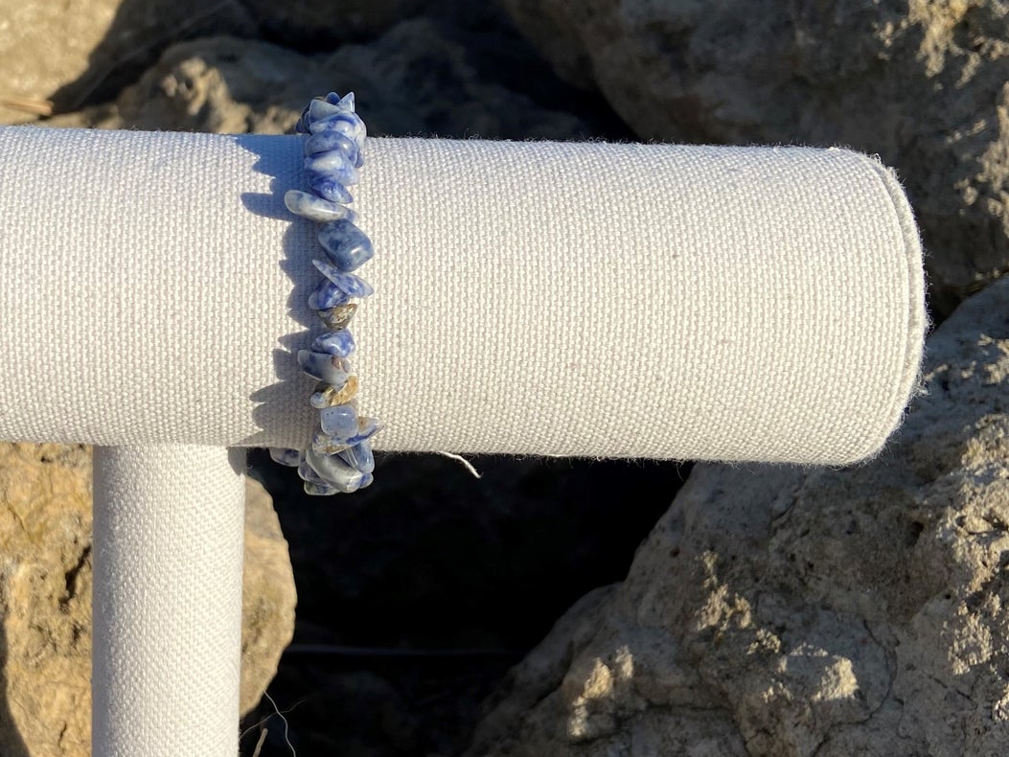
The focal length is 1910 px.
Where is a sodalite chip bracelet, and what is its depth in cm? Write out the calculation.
Location: (333, 301)
Endpoints: (330, 94), (333, 493)
Apparent span = √((333 - 330)² + (493 - 94)²) = 399 px
True span ≈ 6.2 cm
Distance from the camera = focal length × true span / apparent span = 1910 × 6.2 / 399 = 29.7 cm
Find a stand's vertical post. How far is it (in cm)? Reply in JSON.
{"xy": [166, 701], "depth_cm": 34.7}
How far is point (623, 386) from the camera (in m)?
0.303
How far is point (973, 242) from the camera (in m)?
0.434
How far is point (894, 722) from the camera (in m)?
0.357
